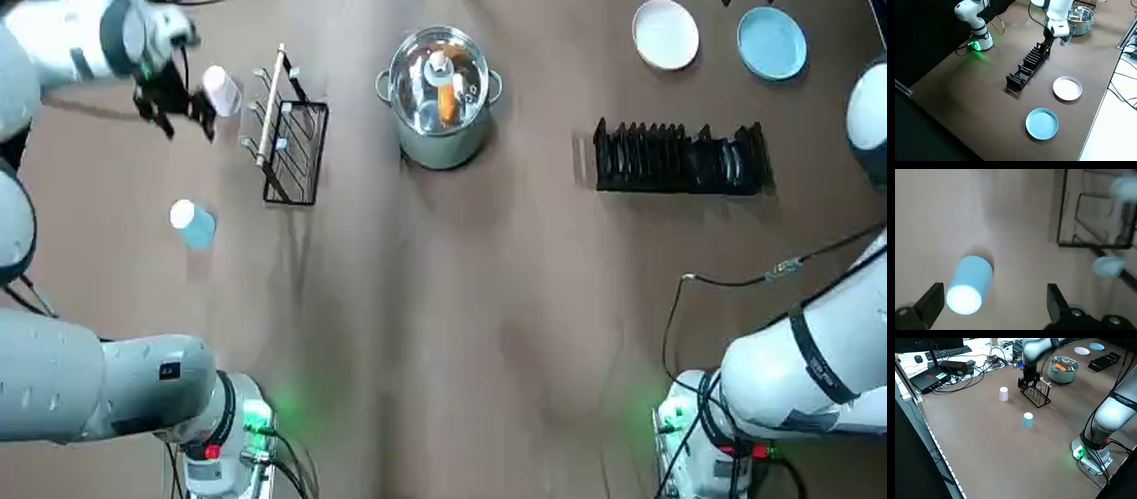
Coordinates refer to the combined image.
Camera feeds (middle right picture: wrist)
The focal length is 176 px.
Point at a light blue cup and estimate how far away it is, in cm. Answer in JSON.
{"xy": [969, 284], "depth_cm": 27.3}
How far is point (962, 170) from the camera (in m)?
0.295
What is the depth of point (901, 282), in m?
0.365
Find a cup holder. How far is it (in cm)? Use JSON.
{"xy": [1095, 200], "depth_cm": 30.0}
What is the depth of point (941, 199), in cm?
31.1
